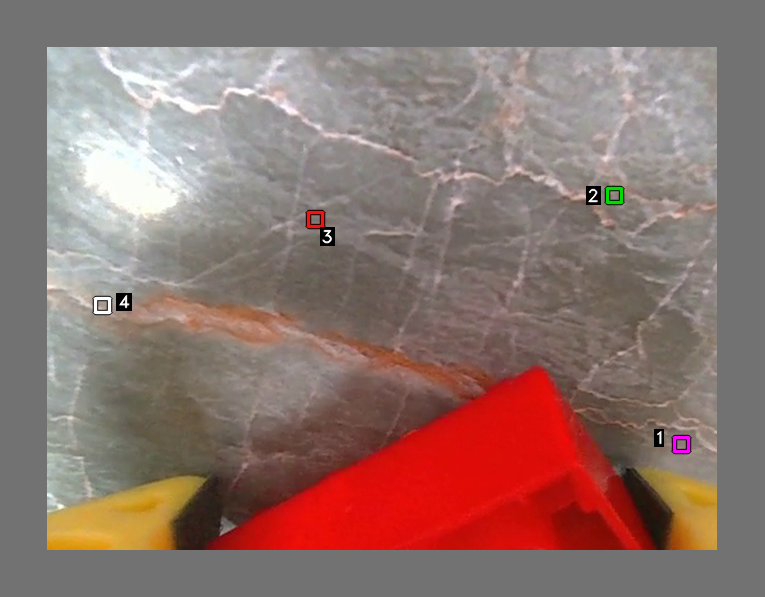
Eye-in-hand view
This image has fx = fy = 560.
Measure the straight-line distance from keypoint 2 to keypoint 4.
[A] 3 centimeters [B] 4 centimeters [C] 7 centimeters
[C]
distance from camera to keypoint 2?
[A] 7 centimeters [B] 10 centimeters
[A]
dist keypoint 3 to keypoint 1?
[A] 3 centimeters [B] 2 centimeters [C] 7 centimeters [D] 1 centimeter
[C]
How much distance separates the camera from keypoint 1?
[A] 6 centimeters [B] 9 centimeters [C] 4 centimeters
[B]
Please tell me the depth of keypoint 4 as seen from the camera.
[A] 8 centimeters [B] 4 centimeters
[A]
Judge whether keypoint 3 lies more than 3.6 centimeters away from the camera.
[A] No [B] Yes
[B]
